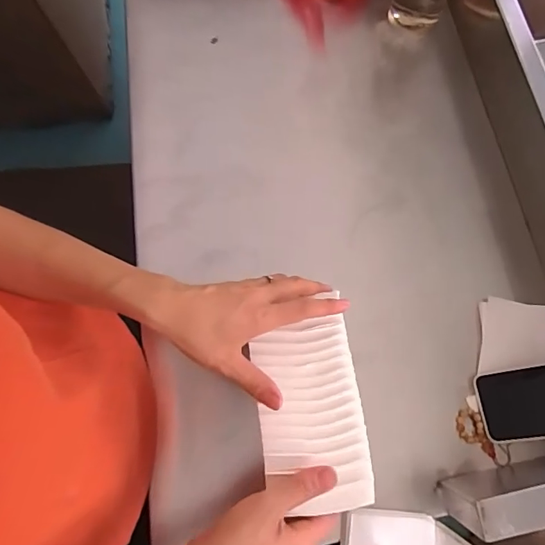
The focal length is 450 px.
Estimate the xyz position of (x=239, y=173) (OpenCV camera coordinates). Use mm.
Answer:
(-43, -134, 604)

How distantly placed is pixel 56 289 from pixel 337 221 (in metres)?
0.330

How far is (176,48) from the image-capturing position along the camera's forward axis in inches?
26.37

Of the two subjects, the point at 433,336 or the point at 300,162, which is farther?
the point at 300,162

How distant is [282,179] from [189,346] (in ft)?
0.935

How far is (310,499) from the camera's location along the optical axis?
405mm

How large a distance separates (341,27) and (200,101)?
0.257 meters

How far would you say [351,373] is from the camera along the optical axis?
433 mm

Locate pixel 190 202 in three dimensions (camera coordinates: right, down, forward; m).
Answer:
(-0.104, -0.091, 0.586)

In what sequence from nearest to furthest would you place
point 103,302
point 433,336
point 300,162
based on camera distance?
1. point 103,302
2. point 433,336
3. point 300,162

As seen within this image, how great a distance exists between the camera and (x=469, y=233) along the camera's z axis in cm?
56.4

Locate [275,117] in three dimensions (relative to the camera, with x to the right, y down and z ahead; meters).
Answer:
(0.005, -0.223, 0.628)

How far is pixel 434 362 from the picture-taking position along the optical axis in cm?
53.1

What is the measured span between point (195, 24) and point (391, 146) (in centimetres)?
35.6

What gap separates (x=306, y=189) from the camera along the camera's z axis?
1.956ft

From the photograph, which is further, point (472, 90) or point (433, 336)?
point (472, 90)

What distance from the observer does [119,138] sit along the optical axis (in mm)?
1677

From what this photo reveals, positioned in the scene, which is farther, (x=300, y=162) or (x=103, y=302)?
(x=300, y=162)

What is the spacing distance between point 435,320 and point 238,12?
21.65 inches

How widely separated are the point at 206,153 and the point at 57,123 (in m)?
1.226

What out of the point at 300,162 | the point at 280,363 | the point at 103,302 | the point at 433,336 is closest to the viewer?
the point at 103,302

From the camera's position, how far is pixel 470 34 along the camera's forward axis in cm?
70.4

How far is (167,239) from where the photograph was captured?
57.7cm
